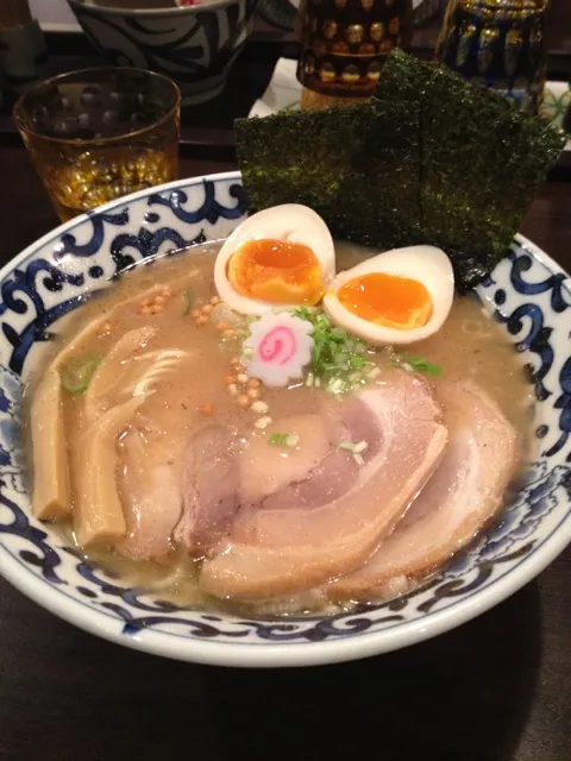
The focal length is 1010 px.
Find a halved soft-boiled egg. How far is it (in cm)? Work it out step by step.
Location: (394, 295)
Endpoints: (327, 313), (453, 280)
Apparent size = √((453 - 327)² + (313 - 280)²) = 130 px
Actual size ≈ 5.6 cm
Depth = focal length · actual size / apparent size = 1010 · 5.6 / 130 = 43.5 cm
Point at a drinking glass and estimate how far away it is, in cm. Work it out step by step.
Location: (100, 134)
Endpoints: (29, 150), (179, 118)
Apparent size = √((179 - 29)² + (150 - 118)²) = 153 px
Actual size ≈ 7.5 cm
Depth = focal length · actual size / apparent size = 1010 · 7.5 / 153 = 49.5 cm
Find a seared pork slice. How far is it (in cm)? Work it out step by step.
Location: (343, 517)
Endpoints: (217, 596), (440, 410)
Apparent size = √((440 - 217)² + (596 - 410)²) = 290 px
Actual size ≈ 10.0 cm
Depth = focal length · actual size / apparent size = 1010 · 10.0 / 290 = 34.8 cm
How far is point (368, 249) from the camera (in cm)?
47.2
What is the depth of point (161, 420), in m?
0.392
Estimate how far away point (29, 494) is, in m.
0.356
